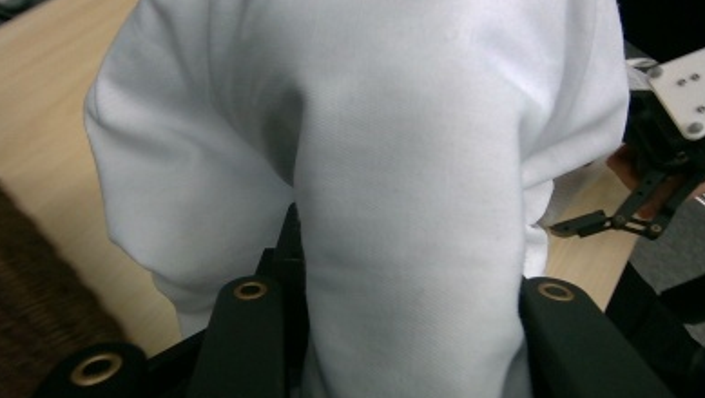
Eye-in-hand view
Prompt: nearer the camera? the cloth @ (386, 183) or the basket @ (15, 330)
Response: The cloth, it seems.

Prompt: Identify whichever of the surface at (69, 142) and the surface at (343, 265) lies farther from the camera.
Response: The surface at (69, 142), by depth.

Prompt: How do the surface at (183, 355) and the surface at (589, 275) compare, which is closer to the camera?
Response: The surface at (183, 355) is closer.

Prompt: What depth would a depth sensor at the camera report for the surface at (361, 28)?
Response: Its depth is about 2.5 inches.

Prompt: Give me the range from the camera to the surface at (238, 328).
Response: Estimated at 2.5 inches.

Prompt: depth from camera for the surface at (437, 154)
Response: Roughly 2.3 inches.

